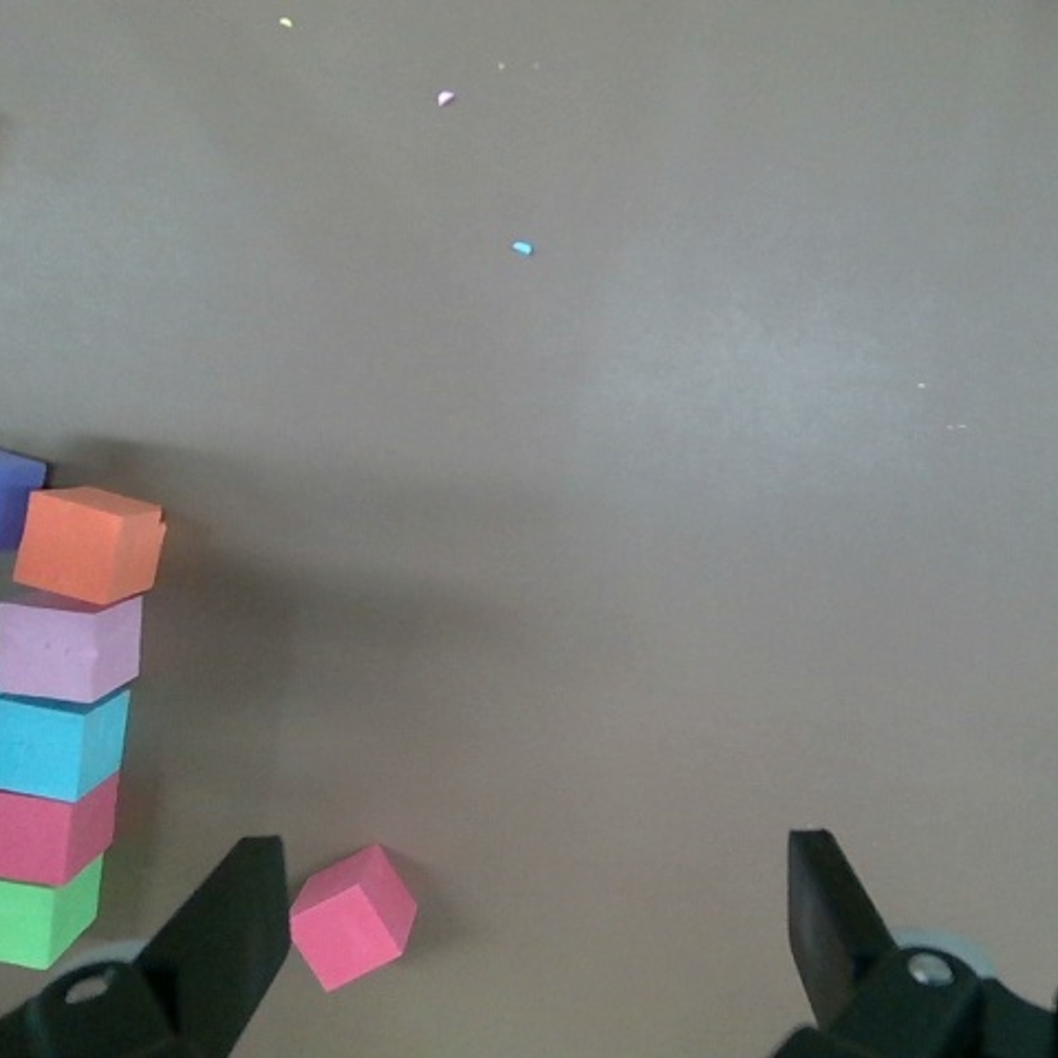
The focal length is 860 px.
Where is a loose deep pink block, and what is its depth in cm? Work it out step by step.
Location: (349, 918)
Edges: (326, 869), (378, 966)
Size in the image = sqrt((378 - 326)^2 + (966 - 869)^2) = 110 px
Actual size: about 7.7 cm
Depth = focal length * actual size / size in the image = 860 * 7.7 / 110 = 60.2 cm
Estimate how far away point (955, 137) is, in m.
0.56
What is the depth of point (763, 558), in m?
0.60
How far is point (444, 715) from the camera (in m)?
0.61
